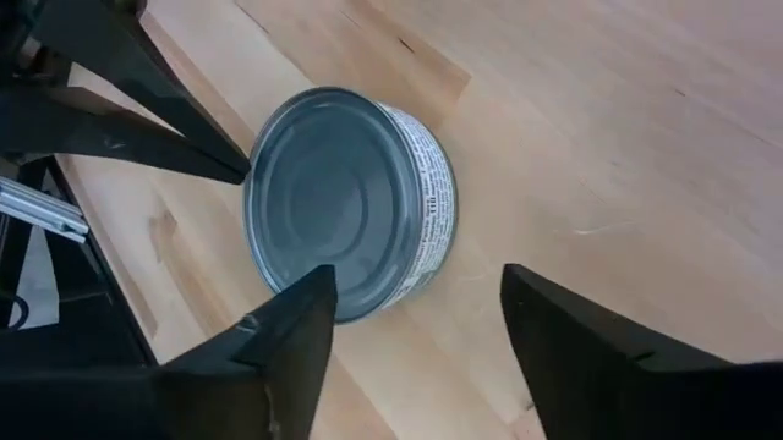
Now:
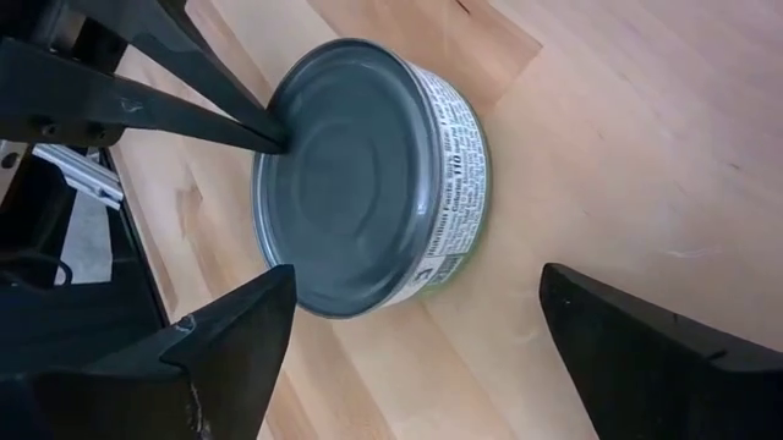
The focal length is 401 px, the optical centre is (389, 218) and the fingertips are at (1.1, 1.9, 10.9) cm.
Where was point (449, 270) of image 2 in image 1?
[428, 276]
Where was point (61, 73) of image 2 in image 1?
[51, 116]
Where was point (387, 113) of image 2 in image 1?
[367, 146]
